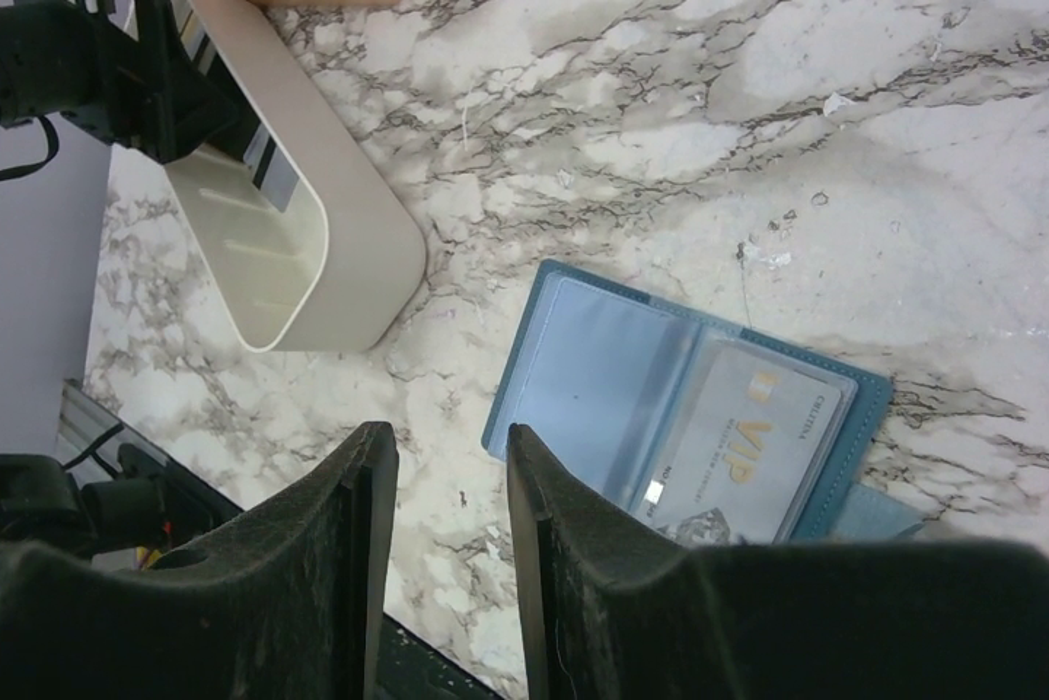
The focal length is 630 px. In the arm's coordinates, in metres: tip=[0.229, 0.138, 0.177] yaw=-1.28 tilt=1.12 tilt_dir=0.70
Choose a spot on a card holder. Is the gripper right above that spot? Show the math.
Card holder: pixel (615, 353)
Spot straight below the gripper: (698, 424)
Offset right in the picture ≈ -0.032 m
Offset up in the picture ≈ 0.032 m
Picture right, in the arm's axes = (cos(yaw), sin(yaw)) = (cos(-1.28), sin(-1.28)) = (0.287, -0.958)
Picture up, in the arm's axes = (-sin(yaw), cos(yaw)) = (0.958, 0.287)
Move = offset right * picture right + offset up * picture up = -0.032 * (0.287, -0.958) + 0.032 * (0.958, 0.287) = (0.021, 0.040) m
New position = tip + move = (0.229, 0.138) + (0.021, 0.040) = (0.250, 0.178) m
Length of the move = sqrt(0.021^2 + 0.040^2) = 0.045 m
Lined up (within 0.02 m)? 0.045 >= 0.02, so no
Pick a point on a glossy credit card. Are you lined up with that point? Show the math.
Glossy credit card: pixel (723, 492)
Spot straight below the gripper: (698, 424)
Offset right in the picture ≈ 0.009 m
Offset up in the picture ≈ -0.028 m
Picture right, in the arm's axes = (cos(yaw), sin(yaw)) = (cos(-1.28), sin(-1.28)) = (0.287, -0.958)
Picture up, in the arm's axes = (-sin(yaw), cos(yaw)) = (0.958, 0.287)
Move = offset right * picture right + offset up * picture up = 0.009 * (0.287, -0.958) + (-0.028) * (0.958, 0.287) = (-0.024, -0.017) m
New position = tip + move = (0.229, 0.138) + (-0.024, -0.017) = (0.205, 0.121) m
Length of the move = sqrt((-0.024)^2 + (-0.017)^2) = 0.029 m
Lined up (within 0.02 m)? 0.029 >= 0.02, so no
